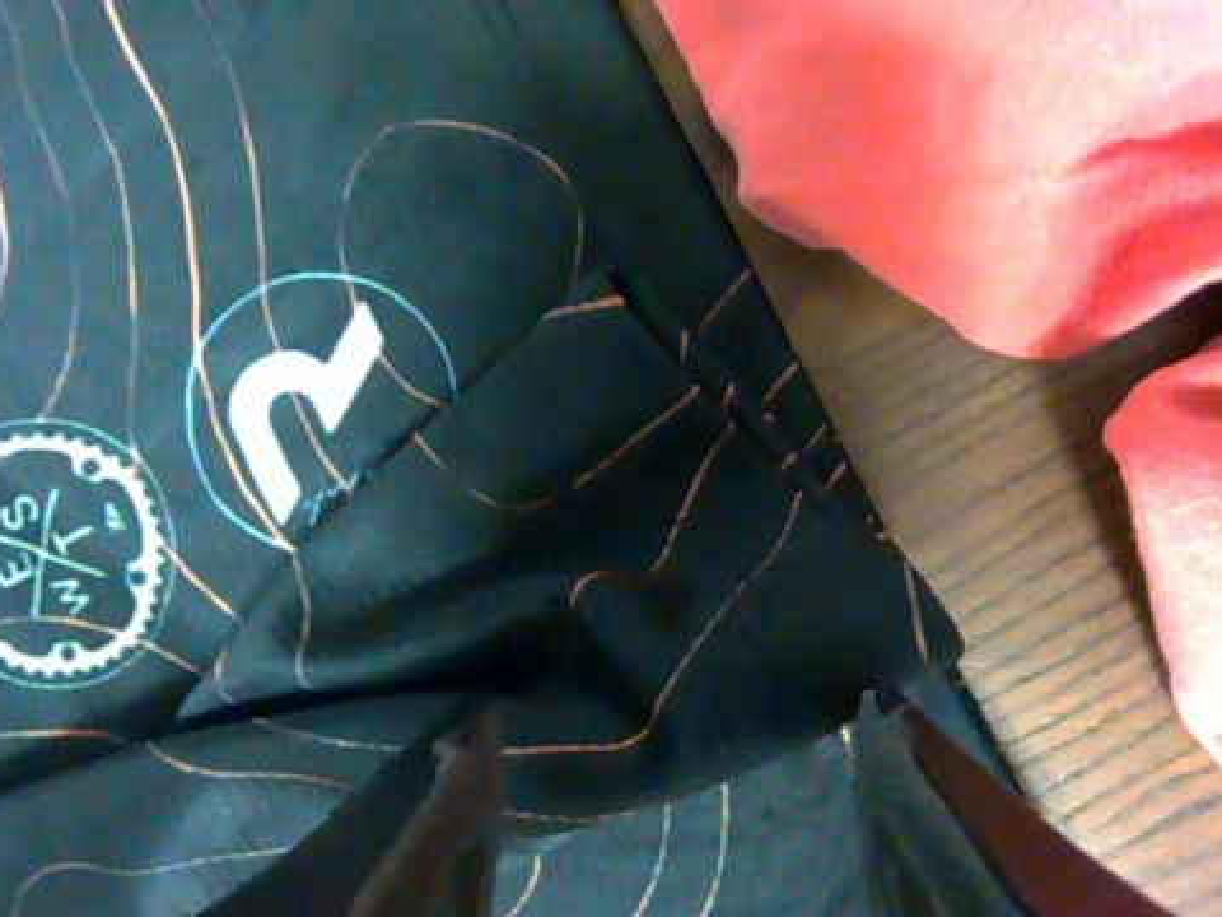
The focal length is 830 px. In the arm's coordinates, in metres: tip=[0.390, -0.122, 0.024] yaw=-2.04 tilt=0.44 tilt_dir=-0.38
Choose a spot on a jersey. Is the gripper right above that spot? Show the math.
Jersey: pixel (248, 255)
Spot straight below the gripper: (679, 695)
Error right in the picture ≈ -0.068 m
Error up in the picture ≈ 0.066 m
Picture right, in the arm's axes = (cos(yaw), sin(yaw)) = (cos(-2.04), sin(-2.04)) = (-0.452, -0.892)
Picture up, in the arm's axes = (-sin(yaw), cos(yaw)) = (0.892, -0.452)
Move = error right · picture right + error up · picture up = -0.068 · (-0.452, -0.892) + 0.066 · (0.892, -0.452) = (0.090, 0.031) m
New position = tip + move = (0.390, -0.122) + (0.090, 0.031) = (0.480, -0.091) m
Length of the move = √(0.090² + 0.031²) = 0.095 m
Lined up (within 0.02 m)? 0.095 ≥ 0.02, so no
